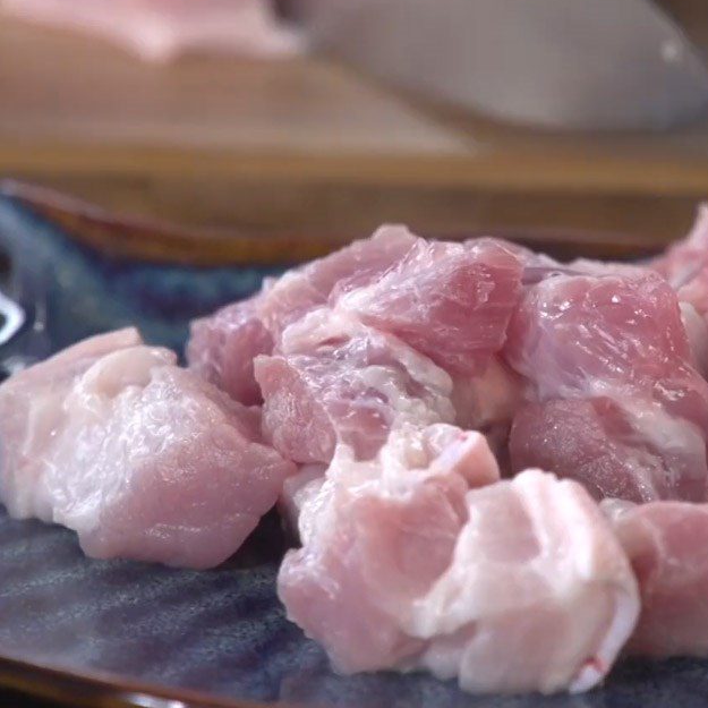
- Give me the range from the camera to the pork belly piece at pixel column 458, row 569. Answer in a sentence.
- From the lens, the pork belly piece at pixel column 458, row 569 is about 11.9 in away.
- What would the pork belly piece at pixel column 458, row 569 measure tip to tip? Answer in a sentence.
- The physical length of the pork belly piece at pixel column 458, row 569 comes to roughly 2.0 in.
